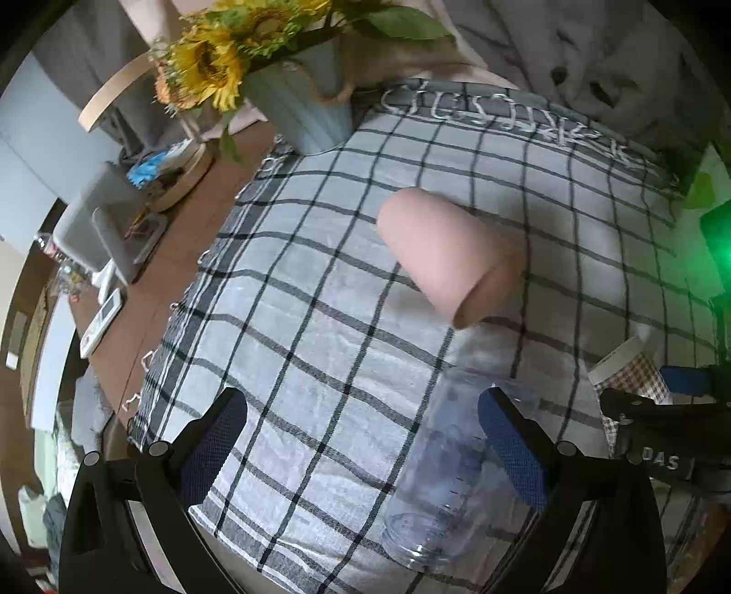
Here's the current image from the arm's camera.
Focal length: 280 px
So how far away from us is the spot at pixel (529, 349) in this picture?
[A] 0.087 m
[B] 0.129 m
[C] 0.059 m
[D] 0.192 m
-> [D] 0.192 m
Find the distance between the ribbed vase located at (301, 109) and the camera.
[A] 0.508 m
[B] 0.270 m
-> [B] 0.270 m
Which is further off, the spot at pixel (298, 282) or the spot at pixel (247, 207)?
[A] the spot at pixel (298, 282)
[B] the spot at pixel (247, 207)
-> [B] the spot at pixel (247, 207)
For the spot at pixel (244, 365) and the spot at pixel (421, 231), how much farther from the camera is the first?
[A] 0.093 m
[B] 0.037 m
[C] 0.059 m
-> [C] 0.059 m
